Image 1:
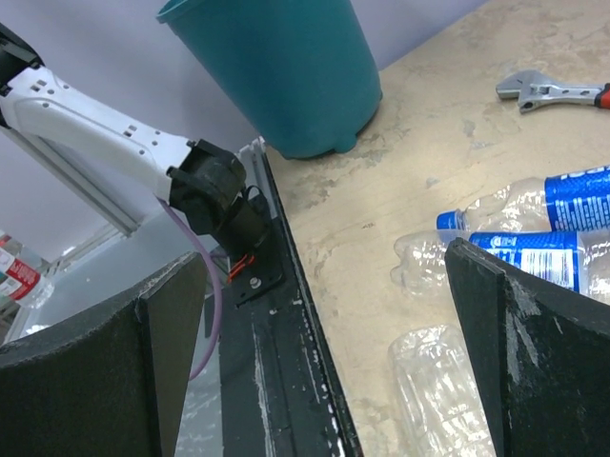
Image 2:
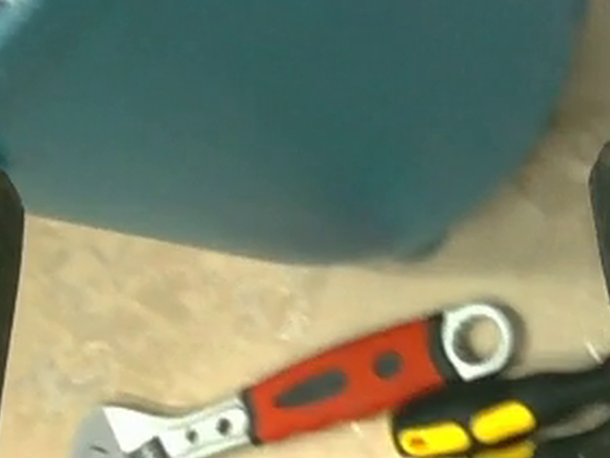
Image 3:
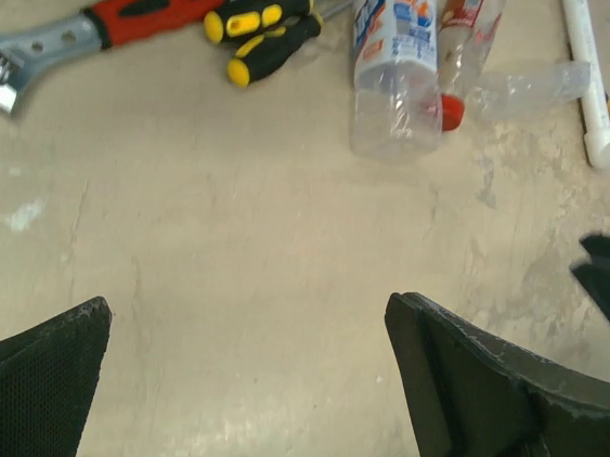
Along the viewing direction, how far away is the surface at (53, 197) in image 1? 77.7 cm
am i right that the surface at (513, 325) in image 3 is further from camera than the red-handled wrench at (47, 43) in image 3 yes
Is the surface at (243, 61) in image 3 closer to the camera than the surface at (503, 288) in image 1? no
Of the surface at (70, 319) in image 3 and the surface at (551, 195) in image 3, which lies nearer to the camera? the surface at (70, 319) in image 3
